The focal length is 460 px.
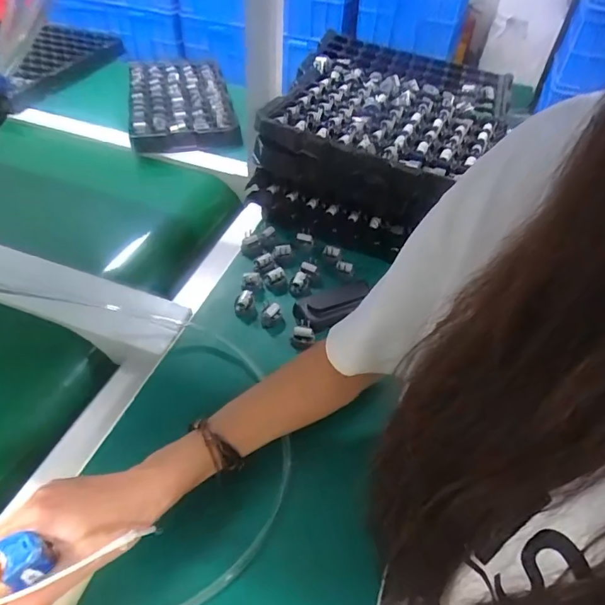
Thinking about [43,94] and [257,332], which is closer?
[257,332]

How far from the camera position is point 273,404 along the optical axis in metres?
0.431

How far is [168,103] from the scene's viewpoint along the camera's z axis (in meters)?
0.947

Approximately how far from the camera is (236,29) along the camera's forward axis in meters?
2.549

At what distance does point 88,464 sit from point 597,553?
1.375 feet

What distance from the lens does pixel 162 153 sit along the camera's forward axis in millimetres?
858

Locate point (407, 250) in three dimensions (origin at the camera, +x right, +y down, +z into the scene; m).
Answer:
(0.079, -0.039, 0.349)

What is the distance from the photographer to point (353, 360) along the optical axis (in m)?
0.424

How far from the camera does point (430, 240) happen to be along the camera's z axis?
324 millimetres

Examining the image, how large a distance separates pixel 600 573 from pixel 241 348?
1.376 feet

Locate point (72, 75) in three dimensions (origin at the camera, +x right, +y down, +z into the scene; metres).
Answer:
(-0.559, -0.553, 1.126)

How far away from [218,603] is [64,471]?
210 mm

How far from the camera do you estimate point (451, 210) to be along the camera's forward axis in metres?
0.301

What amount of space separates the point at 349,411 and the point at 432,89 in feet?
2.047

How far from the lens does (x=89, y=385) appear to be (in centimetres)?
58.7

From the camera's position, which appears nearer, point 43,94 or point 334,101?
point 334,101

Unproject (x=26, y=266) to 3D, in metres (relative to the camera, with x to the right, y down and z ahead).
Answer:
(-0.365, -0.047, 0.612)

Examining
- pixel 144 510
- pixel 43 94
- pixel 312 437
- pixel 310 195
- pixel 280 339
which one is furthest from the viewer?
pixel 43 94

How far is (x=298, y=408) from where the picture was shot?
447 mm

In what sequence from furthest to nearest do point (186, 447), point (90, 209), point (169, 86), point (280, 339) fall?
point (169, 86), point (90, 209), point (280, 339), point (186, 447)

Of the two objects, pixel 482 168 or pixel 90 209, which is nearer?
pixel 482 168

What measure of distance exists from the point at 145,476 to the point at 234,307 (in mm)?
267

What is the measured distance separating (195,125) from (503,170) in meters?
0.760
